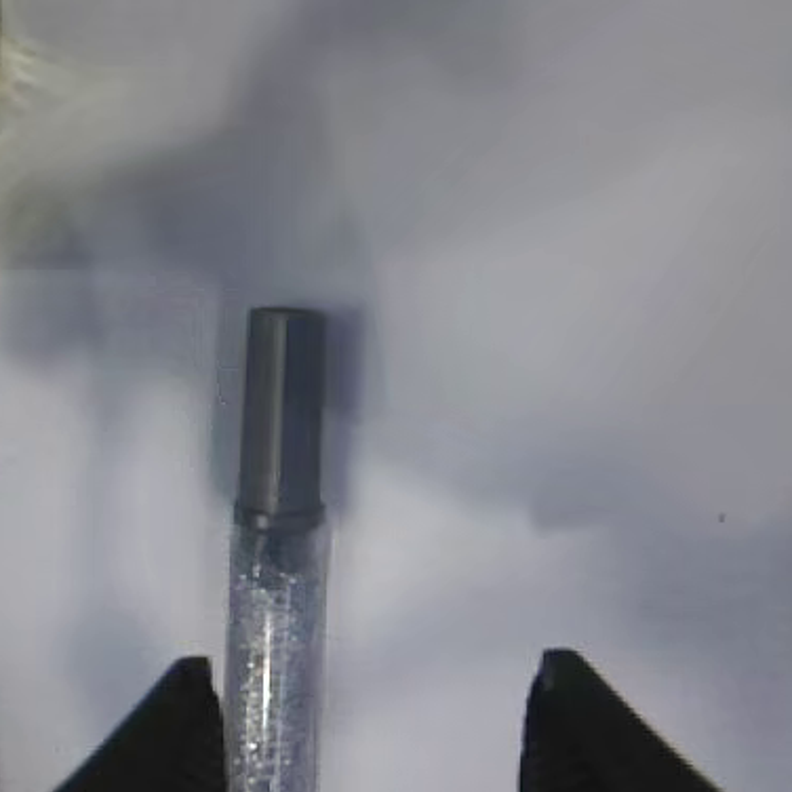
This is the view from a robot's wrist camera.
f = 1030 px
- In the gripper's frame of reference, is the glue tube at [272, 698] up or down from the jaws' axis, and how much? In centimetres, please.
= 2.8 down
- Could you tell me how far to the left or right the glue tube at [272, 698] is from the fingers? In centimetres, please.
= 1.4 left
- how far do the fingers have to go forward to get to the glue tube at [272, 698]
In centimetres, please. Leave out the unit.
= 3.4
